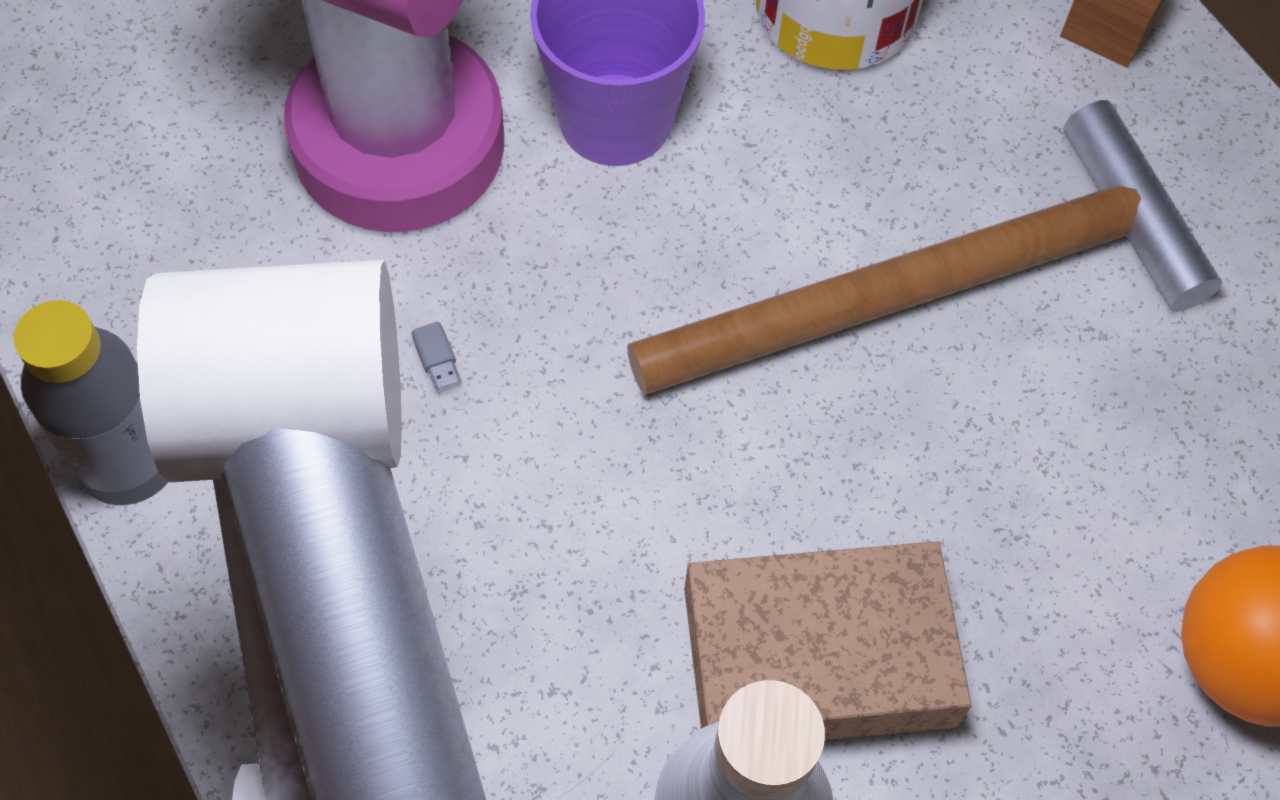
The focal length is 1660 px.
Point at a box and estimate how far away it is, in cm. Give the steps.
Location: (832, 635)
Endpoints: (692, 656), (957, 634)
Span in pixels = √((957 − 692)² + (656 − 634)²) = 266 px
Real span ≈ 11.1 cm
Depth = focal length × real span / span in pixels = 1660 × 11.1 / 266 = 69.3 cm
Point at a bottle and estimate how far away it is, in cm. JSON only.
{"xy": [87, 401], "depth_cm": 66.4}
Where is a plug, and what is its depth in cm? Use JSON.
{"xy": [436, 356], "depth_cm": 77.1}
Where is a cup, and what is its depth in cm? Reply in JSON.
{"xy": [616, 53], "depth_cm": 84.0}
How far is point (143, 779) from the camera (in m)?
1.494
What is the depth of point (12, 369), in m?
0.771
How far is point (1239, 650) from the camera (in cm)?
66.5
